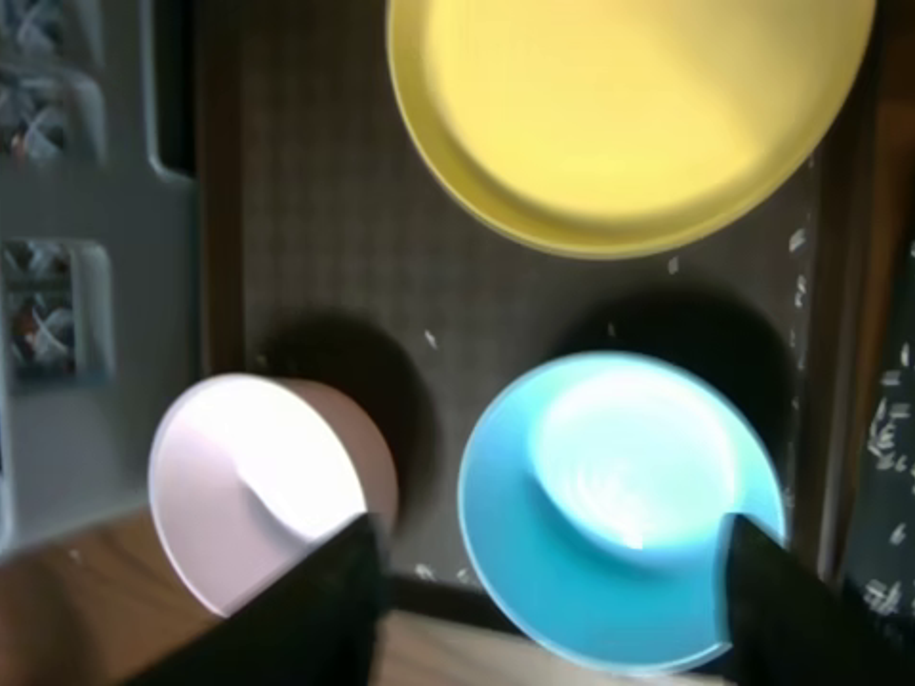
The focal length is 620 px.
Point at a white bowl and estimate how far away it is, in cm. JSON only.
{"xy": [269, 464], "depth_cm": 32.4}
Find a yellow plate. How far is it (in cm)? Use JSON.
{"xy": [616, 117], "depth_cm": 25.4}
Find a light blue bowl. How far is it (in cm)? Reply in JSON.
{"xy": [591, 517], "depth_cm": 27.5}
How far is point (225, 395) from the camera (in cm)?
28.0
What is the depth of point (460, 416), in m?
0.290
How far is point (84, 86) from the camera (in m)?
0.260
